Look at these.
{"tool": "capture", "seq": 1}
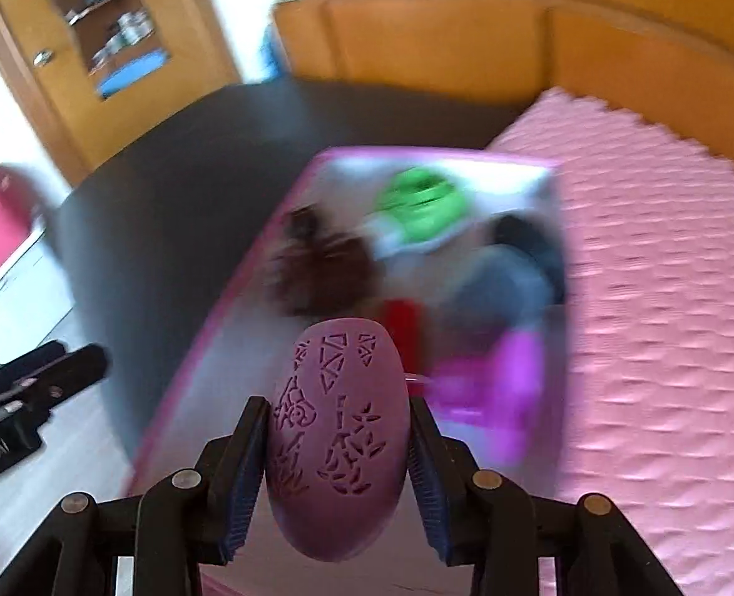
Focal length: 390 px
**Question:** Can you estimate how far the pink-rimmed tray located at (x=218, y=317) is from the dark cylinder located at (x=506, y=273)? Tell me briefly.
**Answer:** 15.5 centimeters

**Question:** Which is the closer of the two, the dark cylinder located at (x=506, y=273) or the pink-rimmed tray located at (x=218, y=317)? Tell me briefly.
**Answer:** Going with the dark cylinder.

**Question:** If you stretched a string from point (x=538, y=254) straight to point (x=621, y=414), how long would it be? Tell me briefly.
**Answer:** Straight line: 9.4 centimeters.

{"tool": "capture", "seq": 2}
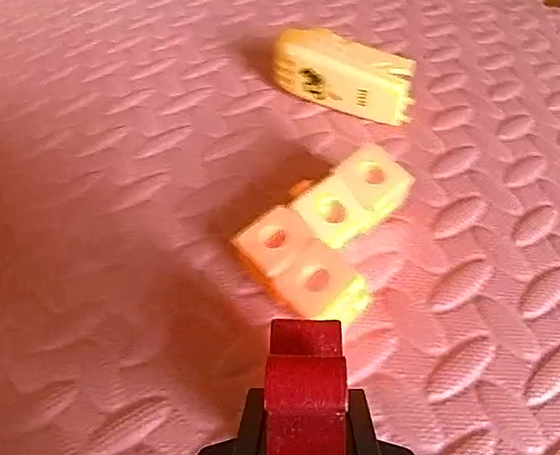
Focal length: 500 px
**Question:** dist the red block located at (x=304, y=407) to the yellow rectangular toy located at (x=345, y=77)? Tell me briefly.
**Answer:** ~15.2 centimeters

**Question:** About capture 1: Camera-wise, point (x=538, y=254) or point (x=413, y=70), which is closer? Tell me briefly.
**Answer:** Point (x=538, y=254), by the look of it.

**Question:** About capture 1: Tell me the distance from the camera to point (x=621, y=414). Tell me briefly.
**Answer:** Roughly 16.0 centimeters.

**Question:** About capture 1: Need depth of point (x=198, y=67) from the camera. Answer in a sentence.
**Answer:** It's roughly 148.3 centimeters from the lens.

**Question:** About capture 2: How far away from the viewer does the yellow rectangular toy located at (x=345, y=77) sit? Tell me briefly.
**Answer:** Roughly 20.6 centimeters from the viewpoint.

